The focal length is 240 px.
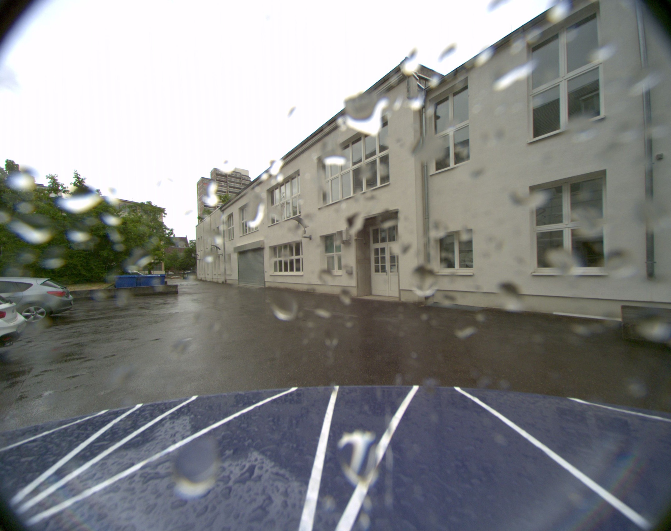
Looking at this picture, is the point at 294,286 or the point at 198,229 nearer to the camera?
the point at 294,286

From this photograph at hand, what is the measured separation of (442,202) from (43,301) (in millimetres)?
13501

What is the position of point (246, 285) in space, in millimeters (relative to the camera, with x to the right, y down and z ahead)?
(-8363, 1588, 21908)

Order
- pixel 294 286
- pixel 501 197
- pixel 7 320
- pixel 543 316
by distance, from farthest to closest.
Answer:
1. pixel 294 286
2. pixel 501 197
3. pixel 543 316
4. pixel 7 320

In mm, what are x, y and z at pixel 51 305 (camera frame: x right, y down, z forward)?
(-9256, 1199, 7640)

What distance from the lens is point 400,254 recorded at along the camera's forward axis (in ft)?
29.2

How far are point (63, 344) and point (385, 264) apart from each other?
10074mm

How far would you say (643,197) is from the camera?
4.91 metres

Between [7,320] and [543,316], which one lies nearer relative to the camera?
[7,320]

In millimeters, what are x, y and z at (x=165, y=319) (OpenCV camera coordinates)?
(-6199, 1851, 8532)

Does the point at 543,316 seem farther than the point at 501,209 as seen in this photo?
No

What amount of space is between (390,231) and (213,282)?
1034 inches

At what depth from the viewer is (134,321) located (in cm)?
832

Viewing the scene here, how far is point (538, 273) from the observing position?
6.55m

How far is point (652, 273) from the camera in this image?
190 inches

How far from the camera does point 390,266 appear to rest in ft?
34.1

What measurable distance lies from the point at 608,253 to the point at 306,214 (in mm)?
11775

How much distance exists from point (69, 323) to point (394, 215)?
11.9 metres

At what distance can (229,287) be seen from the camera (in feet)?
72.5

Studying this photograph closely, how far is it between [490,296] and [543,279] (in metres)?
1.35

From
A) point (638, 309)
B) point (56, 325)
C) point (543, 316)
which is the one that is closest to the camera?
point (638, 309)

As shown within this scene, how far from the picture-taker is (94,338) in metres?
6.08

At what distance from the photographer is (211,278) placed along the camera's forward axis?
31428 millimetres
